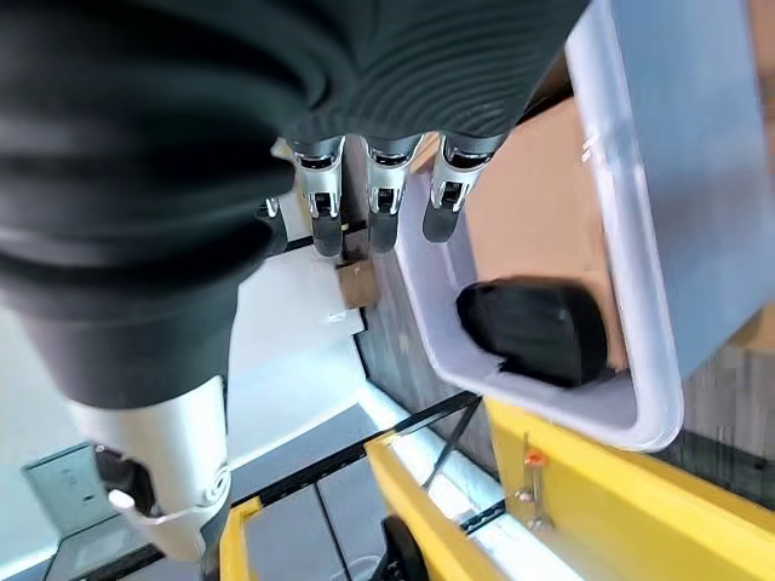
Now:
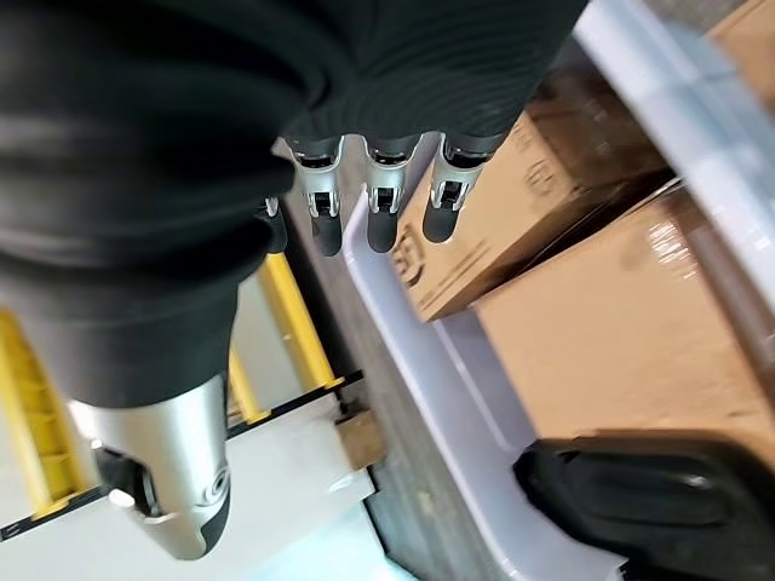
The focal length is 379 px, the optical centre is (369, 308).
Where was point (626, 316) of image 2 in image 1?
[549, 186]
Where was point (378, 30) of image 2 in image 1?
on the gripper
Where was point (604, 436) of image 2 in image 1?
[514, 278]
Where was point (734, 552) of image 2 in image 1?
[564, 357]
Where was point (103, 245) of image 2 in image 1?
on the gripper
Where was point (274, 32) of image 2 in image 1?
on the gripper
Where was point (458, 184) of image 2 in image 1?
on the gripper
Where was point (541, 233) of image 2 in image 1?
hidden
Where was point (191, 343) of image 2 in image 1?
on the gripper
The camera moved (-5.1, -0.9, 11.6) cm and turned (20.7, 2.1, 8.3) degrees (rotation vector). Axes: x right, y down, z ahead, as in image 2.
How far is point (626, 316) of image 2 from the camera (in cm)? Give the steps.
Match in image 1: (549, 186)
Lens distortion: small
Without the rotation = (549, 186) rotated by (-20.7, -2.1, -8.3) degrees = (514, 306)
Shift in x = 514 - 626 = -112 px
Pixels from centre = 514 - 369 = 145 px
Depth = (focal length * move right - pixels from centre * move ahead) / shift = (379 * (-5.1) - 145 * 11.6) / (-112) = (-1932.9 - 1682) / (-112) = -3614.9 / (-112) = 32.3 cm
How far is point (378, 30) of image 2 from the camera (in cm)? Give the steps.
Match in image 1: it moves with the camera, so can't triangulate
Estimated depth ≈ 5.7 cm
